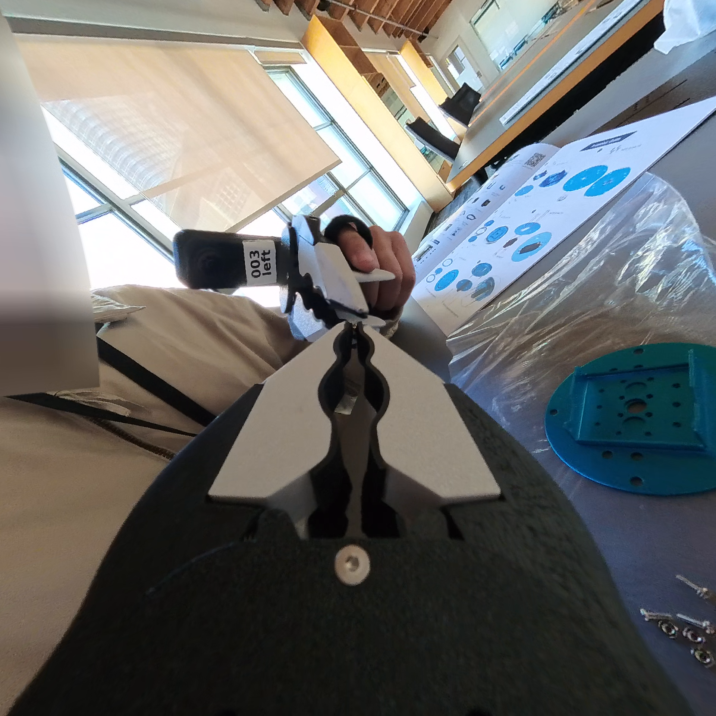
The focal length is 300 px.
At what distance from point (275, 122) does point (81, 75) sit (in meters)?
1.507

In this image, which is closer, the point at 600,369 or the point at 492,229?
the point at 600,369

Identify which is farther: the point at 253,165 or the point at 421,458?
the point at 253,165

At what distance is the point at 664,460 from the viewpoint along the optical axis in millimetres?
119

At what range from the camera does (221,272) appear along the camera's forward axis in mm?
249

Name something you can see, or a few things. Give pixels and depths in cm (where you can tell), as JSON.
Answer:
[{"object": "grey bench", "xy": [605, 543]}, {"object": "white printed sheet", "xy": [543, 216], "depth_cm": 33.3}, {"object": "bracket", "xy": [635, 422], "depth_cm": 13.5}]

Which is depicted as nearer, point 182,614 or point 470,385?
point 182,614

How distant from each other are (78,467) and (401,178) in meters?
5.196

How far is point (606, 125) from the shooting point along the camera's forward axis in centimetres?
37.0

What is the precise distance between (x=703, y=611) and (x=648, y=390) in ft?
0.275

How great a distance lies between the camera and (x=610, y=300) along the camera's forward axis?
0.623ft

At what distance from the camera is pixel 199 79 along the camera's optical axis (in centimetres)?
240.4

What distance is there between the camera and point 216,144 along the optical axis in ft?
7.461

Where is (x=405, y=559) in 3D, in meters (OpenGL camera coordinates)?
(0.008, -0.034, -0.050)

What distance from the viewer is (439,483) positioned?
66 millimetres

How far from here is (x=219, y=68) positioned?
2.607 m

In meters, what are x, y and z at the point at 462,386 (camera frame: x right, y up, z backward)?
(0.085, -0.023, -0.242)

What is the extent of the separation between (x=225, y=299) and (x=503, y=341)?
358mm
